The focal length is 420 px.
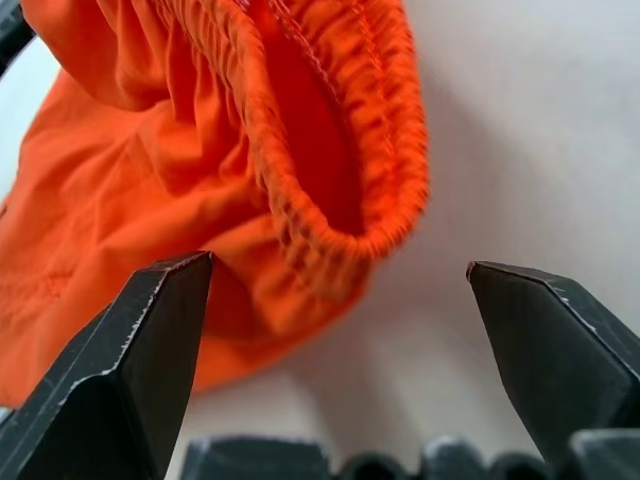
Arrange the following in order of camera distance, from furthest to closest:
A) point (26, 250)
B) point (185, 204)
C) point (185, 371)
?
point (26, 250)
point (185, 204)
point (185, 371)

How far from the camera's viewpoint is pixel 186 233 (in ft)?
0.36

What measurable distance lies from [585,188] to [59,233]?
209 mm

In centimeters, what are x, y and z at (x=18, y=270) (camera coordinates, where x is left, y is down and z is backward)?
(14.0, 1.4, -18.9)

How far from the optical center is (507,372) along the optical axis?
86 mm

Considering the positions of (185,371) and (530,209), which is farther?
(530,209)

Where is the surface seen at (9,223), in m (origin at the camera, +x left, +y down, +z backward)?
(0.151, -0.008, -0.198)

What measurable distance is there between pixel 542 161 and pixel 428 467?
0.343 feet

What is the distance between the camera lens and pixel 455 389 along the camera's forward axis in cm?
10.8

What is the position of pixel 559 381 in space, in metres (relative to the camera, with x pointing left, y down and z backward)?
(-0.040, 0.024, -0.071)

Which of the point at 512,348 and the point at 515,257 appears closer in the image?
the point at 512,348

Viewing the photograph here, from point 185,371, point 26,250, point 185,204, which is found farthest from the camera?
point 26,250

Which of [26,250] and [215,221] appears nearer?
[215,221]

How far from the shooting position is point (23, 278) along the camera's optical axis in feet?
0.61

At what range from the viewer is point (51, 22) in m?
0.19

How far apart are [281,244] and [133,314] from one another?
0.03 meters

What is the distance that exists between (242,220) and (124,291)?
39mm

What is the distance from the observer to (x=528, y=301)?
8.0cm

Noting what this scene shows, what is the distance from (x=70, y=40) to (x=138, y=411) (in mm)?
191

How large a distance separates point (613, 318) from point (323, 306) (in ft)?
0.17

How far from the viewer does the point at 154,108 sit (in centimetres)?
18.0

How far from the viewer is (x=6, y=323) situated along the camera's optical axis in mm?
180

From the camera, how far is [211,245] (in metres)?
0.10
